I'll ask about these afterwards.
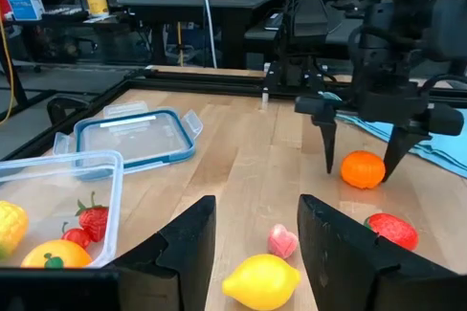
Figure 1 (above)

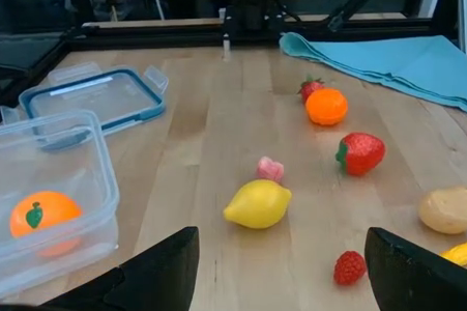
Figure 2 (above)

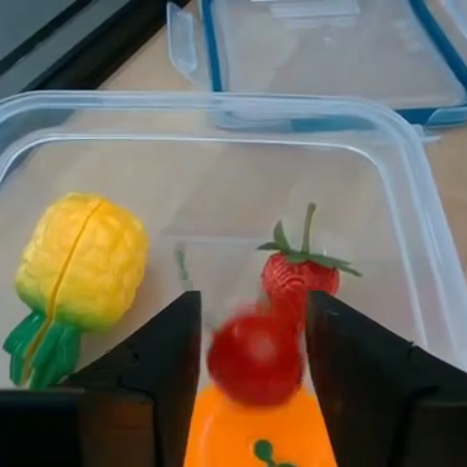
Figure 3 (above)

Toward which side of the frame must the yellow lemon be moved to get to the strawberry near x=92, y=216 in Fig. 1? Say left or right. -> Left.
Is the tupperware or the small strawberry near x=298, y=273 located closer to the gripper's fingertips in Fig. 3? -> The small strawberry.
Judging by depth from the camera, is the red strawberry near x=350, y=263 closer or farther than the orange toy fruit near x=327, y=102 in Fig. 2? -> Closer.
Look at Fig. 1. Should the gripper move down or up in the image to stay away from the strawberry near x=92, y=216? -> Up.
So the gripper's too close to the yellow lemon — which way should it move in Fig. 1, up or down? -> Up.
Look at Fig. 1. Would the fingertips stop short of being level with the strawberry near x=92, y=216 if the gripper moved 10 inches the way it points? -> No.
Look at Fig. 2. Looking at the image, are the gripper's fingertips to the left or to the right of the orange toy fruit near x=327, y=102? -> Left.
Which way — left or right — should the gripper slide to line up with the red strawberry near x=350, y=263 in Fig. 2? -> Right.
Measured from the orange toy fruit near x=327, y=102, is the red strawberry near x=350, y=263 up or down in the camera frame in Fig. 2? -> Down.
